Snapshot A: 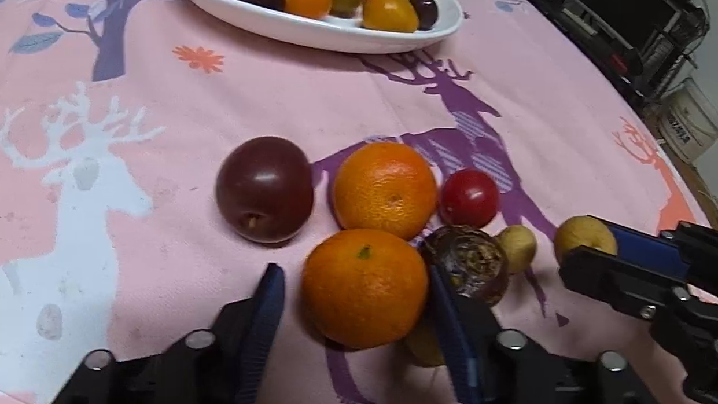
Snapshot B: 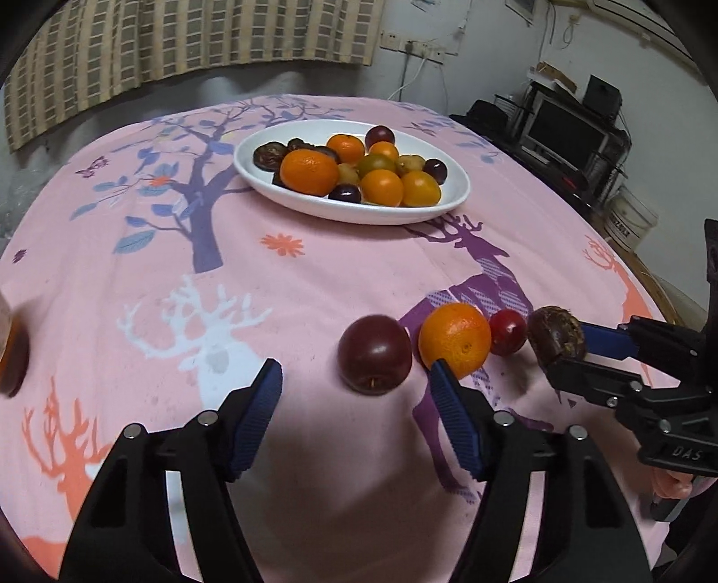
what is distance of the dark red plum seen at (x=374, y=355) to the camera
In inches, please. 4.8
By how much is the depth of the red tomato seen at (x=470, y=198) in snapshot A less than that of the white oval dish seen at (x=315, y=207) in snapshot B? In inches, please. 1.4
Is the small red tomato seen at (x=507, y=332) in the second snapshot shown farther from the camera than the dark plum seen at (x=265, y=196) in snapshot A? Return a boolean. True
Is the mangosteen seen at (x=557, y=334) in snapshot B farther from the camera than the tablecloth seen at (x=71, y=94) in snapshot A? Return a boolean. False
